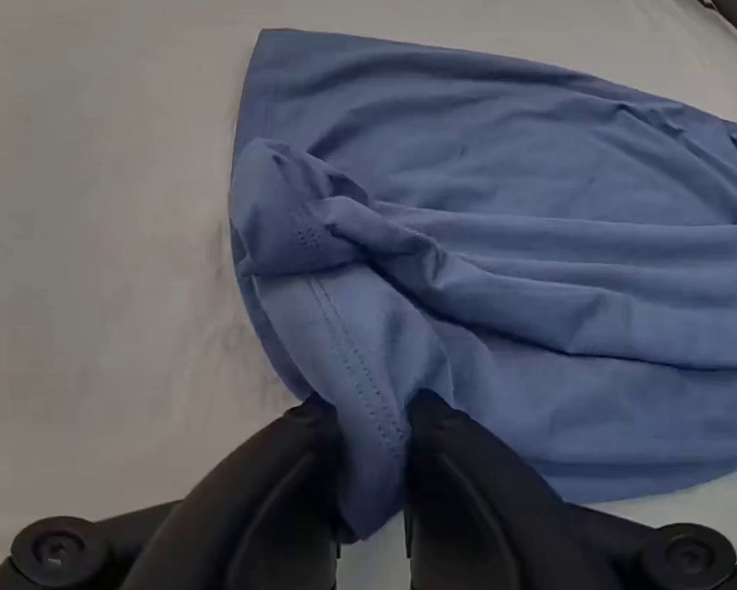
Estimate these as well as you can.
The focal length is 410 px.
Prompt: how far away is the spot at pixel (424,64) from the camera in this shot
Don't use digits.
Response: twenty-four centimetres

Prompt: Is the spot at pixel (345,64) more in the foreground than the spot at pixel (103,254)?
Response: no

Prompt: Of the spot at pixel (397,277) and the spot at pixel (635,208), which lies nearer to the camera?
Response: the spot at pixel (397,277)

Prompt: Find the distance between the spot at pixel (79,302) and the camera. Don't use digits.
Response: fourteen centimetres

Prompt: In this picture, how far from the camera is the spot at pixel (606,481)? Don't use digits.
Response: fourteen centimetres

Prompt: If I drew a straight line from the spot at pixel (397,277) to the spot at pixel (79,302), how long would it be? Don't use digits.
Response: thirteen centimetres

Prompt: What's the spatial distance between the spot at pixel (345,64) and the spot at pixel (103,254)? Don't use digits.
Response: eighteen centimetres

